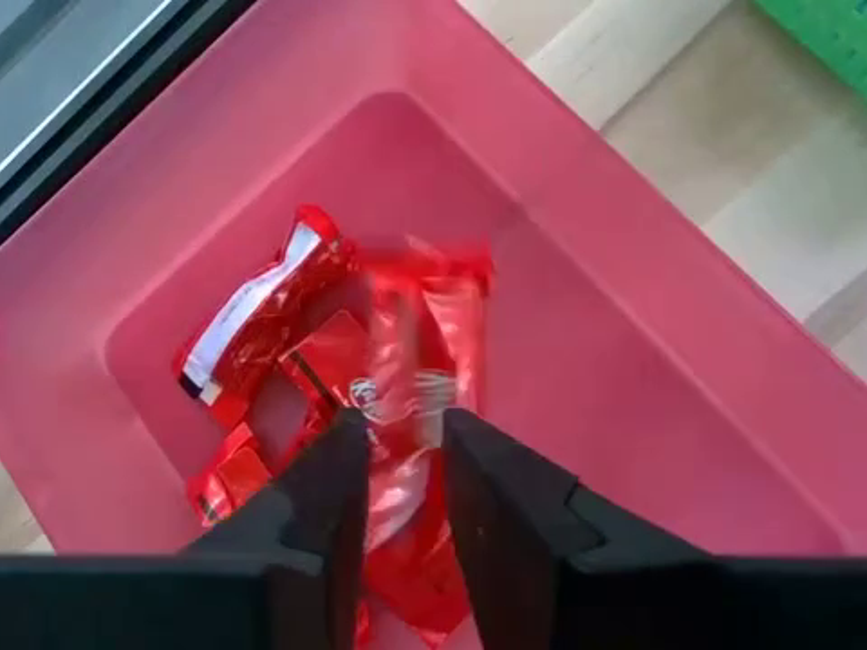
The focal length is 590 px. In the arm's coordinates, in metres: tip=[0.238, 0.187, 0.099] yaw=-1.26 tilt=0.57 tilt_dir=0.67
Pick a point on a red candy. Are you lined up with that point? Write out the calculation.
Red candy: pixel (428, 343)
Going straight down, the gripper lands at: (444, 434)
Gap right in the picture ≈ 0.000 m
Gap up in the picture ≈ 0.025 m
Picture right, in the arm's axes = (cos(yaw), sin(yaw)) = (cos(-1.26), sin(-1.26)) = (0.306, -0.952)
Picture up, in the arm's axes = (-sin(yaw), cos(yaw)) = (0.952, 0.306)
Move = gap right × picture right + gap up × picture up = 0.000 × (0.306, -0.952) + 0.025 × (0.952, 0.306) = (0.024, 0.008) m
Target = tip + move = (0.238, 0.187) + (0.024, 0.008) = (0.262, 0.195) m
Length of the move = √(0.024² + 0.008²) = 0.025 m
Lined up (within 0.02 m)? 0.025 ≥ 0.02, so no
